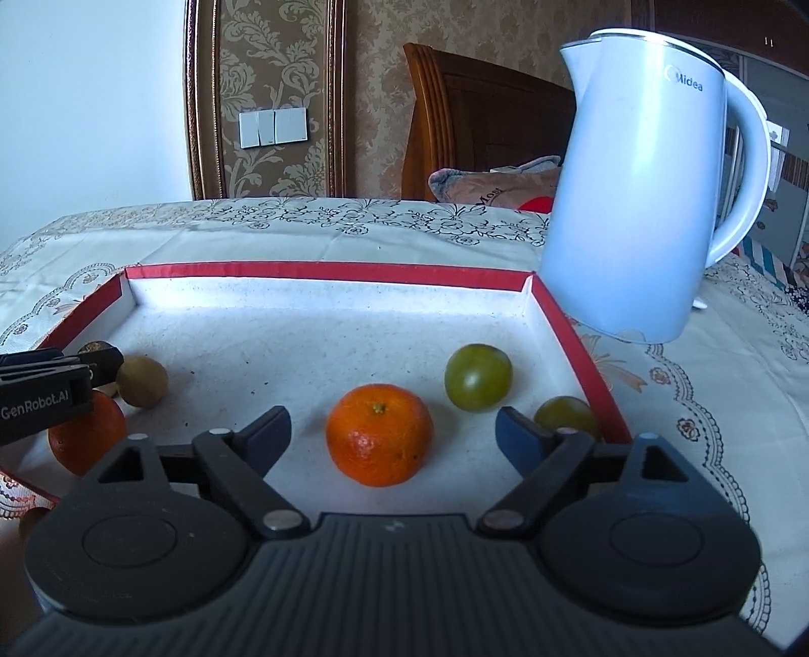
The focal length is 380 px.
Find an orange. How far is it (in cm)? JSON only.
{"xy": [380, 427], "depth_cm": 13.6}
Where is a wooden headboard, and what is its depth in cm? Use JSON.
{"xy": [479, 114], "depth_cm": 109.5}
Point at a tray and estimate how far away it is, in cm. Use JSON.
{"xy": [245, 338], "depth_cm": 23.4}
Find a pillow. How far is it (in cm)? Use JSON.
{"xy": [532, 192], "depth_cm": 97.5}
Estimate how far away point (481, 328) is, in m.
0.247
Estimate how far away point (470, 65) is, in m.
1.050
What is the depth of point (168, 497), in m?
0.055
